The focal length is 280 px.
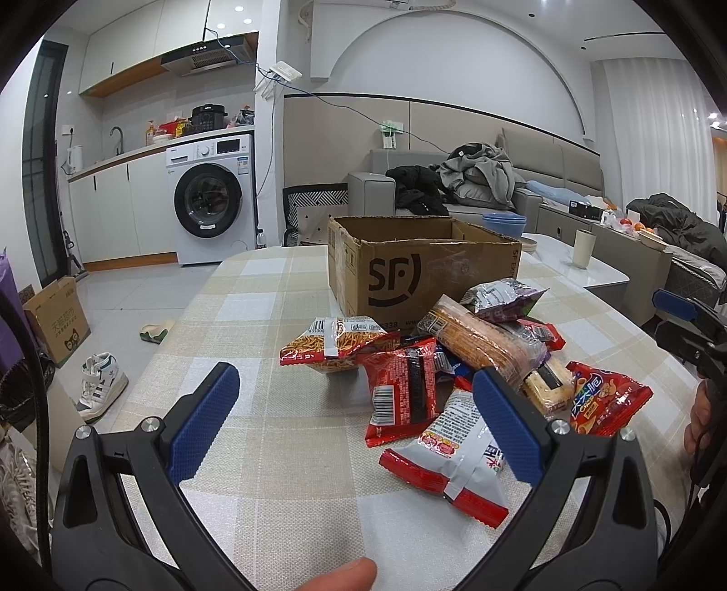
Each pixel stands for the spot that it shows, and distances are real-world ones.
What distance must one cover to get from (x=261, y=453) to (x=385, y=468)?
0.380ft

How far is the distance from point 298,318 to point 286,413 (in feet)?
0.642

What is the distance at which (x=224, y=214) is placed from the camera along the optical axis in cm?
233.2

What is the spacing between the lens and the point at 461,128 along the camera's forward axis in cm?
281.5

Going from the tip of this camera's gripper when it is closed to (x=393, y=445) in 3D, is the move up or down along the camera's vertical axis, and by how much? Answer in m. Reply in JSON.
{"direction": "down", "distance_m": 0.117}

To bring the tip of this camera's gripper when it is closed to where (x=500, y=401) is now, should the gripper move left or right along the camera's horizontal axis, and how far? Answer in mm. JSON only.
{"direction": "right", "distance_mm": 53}

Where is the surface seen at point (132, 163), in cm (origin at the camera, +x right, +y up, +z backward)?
(-233.0, 127.9, -201.1)

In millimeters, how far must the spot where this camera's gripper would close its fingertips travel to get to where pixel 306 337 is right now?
148

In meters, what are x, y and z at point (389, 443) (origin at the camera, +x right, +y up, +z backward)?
(0.033, -0.151, -0.237)

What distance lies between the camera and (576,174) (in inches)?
115.65

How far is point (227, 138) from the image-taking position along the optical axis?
2.154 meters

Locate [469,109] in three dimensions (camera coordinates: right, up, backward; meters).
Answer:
(1.392, 2.164, -2.725)

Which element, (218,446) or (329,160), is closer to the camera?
(218,446)

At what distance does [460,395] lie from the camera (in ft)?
0.792

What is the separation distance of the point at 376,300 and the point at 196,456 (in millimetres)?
290

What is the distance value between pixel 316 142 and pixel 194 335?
117.32 inches

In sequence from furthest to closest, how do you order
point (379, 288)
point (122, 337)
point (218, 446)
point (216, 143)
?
1. point (216, 143)
2. point (122, 337)
3. point (379, 288)
4. point (218, 446)

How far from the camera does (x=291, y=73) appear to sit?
218.0 cm

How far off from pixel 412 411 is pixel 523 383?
0.507ft

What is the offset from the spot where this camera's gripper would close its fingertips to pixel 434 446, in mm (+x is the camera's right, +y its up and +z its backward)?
(60, -87, -51)

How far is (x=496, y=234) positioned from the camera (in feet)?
1.371

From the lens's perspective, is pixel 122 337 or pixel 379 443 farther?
pixel 122 337

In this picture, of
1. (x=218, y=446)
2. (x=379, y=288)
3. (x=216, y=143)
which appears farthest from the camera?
(x=216, y=143)

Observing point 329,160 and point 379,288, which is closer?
point 379,288

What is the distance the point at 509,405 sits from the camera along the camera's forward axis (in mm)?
80

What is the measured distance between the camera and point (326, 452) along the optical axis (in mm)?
227

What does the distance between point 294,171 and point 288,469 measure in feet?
10.392
